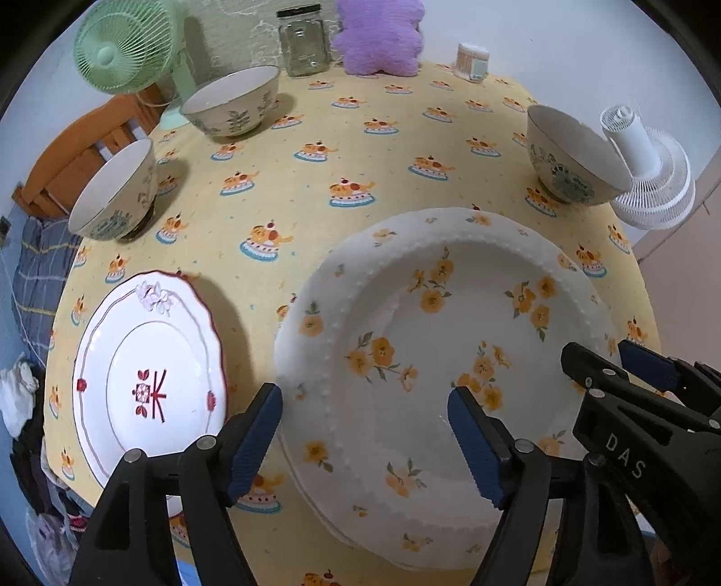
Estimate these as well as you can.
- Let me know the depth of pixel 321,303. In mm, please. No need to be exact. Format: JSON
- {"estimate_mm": 138}
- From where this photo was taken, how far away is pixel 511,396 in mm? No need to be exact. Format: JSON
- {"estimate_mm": 144}
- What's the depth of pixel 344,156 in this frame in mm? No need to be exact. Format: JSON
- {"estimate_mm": 236}
